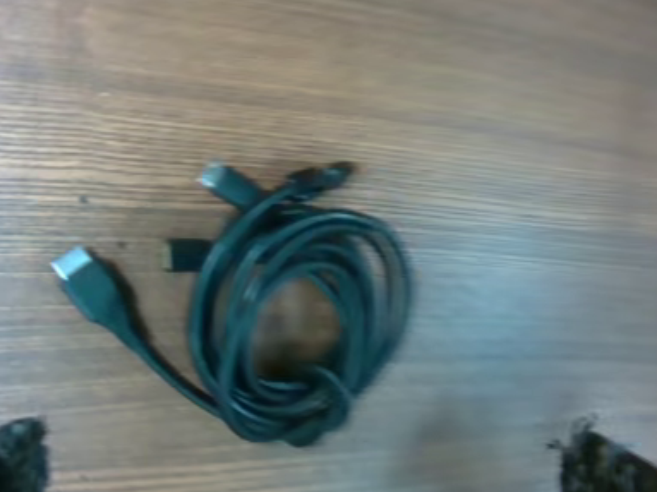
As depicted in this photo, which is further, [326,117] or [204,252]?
[326,117]

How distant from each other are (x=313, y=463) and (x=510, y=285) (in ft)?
0.509

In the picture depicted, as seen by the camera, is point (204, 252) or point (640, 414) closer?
point (204, 252)

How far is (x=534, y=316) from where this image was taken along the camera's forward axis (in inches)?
13.50

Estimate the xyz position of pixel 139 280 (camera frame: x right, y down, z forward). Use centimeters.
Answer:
(-8.8, 1.6, 25.5)

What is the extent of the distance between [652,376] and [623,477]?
35.5 centimetres

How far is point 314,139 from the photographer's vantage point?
11.31 inches

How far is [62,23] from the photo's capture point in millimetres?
242

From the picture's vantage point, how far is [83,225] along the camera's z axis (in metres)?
0.246

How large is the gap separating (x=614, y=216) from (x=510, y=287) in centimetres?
9.5

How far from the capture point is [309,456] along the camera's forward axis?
28.8 centimetres

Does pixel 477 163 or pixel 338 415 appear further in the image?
pixel 477 163

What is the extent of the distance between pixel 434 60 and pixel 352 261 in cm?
13.2

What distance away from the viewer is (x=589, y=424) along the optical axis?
362 millimetres

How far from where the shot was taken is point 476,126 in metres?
0.325

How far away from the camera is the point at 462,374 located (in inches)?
12.75

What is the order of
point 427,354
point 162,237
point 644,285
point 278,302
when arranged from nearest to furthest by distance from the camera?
point 162,237 < point 278,302 < point 427,354 < point 644,285

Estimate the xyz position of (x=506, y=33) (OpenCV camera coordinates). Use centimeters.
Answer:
(10.5, -12.5, 33.3)

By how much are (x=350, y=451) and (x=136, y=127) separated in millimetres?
198

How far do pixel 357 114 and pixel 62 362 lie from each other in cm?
18.9

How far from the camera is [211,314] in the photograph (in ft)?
0.829

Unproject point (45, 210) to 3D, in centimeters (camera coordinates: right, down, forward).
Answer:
(-12.4, -1.6, 24.0)

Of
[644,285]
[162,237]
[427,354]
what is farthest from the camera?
[644,285]
